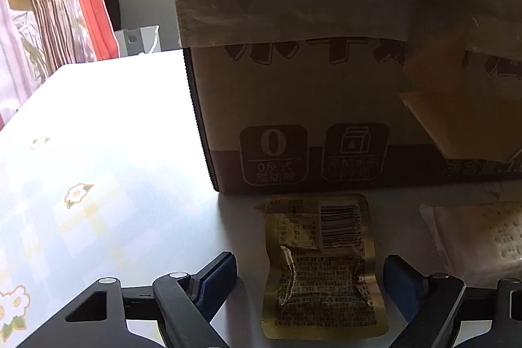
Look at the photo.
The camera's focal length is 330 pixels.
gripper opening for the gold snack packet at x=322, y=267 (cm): 5.2
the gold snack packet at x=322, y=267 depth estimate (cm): 15.6
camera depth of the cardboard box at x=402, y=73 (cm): 14.2
